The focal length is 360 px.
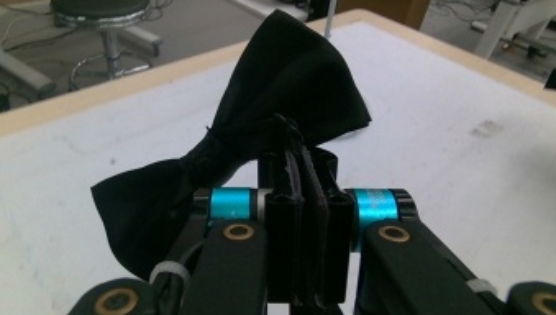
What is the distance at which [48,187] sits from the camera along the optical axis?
0.29 m

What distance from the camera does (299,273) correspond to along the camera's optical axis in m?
0.09

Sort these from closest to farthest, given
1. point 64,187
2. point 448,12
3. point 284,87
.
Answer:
point 284,87 → point 64,187 → point 448,12

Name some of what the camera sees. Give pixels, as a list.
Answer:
- black bow tie (273,118)

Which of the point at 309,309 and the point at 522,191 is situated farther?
the point at 522,191

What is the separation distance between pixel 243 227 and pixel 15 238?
10.39 inches

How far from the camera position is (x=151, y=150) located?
0.34 m

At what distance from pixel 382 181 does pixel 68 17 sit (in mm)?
1126

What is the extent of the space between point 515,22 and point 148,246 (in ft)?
7.32

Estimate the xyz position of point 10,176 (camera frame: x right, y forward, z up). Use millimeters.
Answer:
(-232, 295, -16)

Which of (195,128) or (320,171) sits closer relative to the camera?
(320,171)

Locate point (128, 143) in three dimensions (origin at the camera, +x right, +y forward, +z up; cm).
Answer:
(-14.7, 34.3, 1.4)

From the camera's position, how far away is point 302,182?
3.69 inches

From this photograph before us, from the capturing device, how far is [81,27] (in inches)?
41.98

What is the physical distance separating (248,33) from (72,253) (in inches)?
78.94

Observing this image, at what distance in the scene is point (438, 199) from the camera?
1.122 feet

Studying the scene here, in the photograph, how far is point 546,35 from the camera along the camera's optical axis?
266.2 cm

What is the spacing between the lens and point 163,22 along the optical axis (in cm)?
207.1
